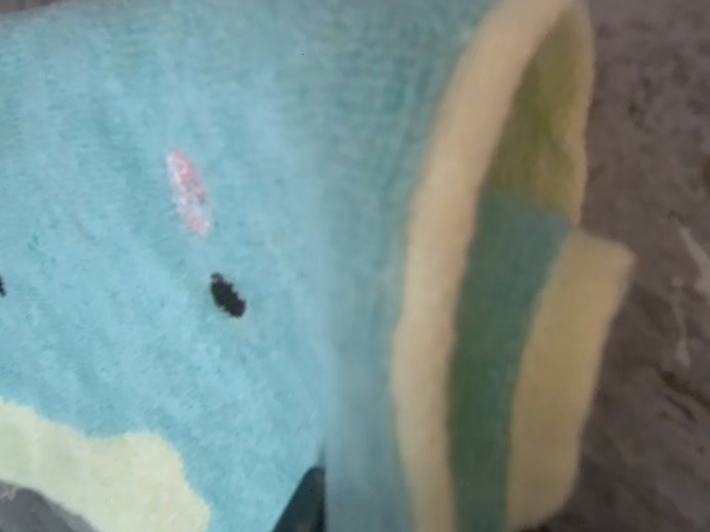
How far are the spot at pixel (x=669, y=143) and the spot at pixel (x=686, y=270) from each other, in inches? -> 0.6 inches.
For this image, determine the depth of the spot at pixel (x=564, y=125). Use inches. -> 2.6 inches.
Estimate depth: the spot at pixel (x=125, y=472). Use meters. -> 0.170 meters.
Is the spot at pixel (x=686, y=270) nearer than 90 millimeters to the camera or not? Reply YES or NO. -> YES.
